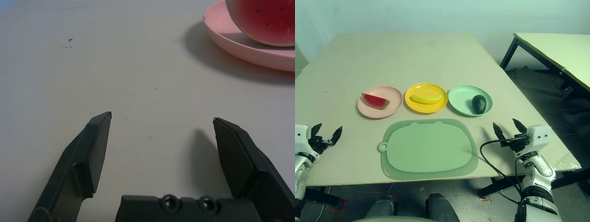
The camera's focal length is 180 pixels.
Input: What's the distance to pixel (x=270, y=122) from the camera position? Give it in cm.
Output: 13.2 centimetres.
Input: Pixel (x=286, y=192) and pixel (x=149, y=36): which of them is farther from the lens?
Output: Pixel (x=149, y=36).
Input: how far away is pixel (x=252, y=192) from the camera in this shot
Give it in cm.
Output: 8.3 centimetres.
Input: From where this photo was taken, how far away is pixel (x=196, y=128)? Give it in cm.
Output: 13.6 centimetres.
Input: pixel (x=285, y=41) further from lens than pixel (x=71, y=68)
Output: No.
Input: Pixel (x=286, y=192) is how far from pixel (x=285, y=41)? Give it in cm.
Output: 17.9 centimetres.
